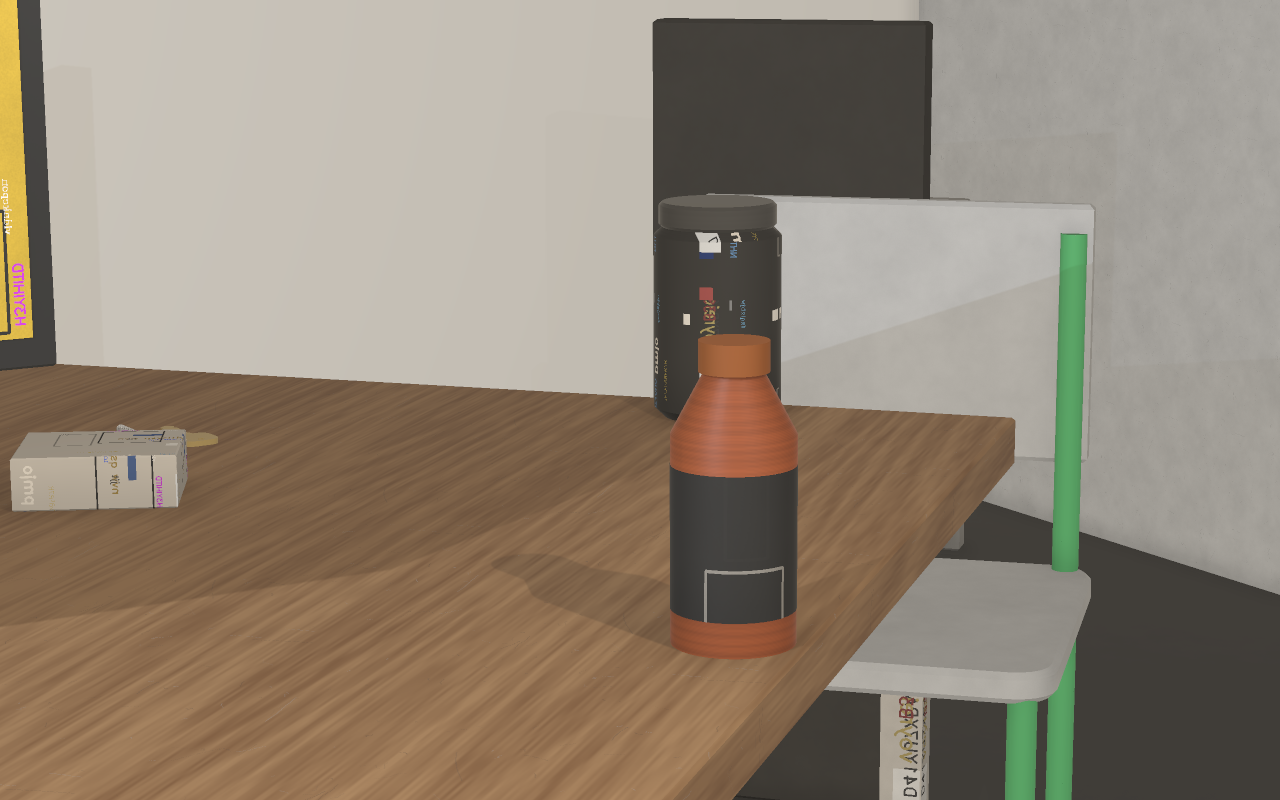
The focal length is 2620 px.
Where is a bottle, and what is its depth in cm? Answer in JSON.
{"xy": [733, 508], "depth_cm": 106.5}
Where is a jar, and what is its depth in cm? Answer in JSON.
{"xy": [712, 285], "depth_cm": 153.4}
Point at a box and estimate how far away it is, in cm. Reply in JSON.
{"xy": [99, 470], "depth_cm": 134.0}
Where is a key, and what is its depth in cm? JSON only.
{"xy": [196, 438], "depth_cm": 150.6}
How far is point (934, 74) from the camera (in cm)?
513.6
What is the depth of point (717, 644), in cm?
107.7
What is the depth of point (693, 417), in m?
1.072
